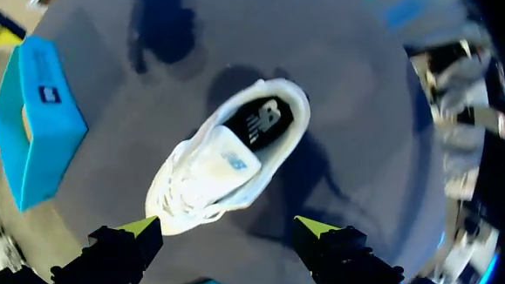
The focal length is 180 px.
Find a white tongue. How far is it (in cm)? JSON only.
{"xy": [224, 165], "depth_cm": 18.6}
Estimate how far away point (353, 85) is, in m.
0.246
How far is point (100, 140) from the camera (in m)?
0.302
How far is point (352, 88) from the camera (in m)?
0.247
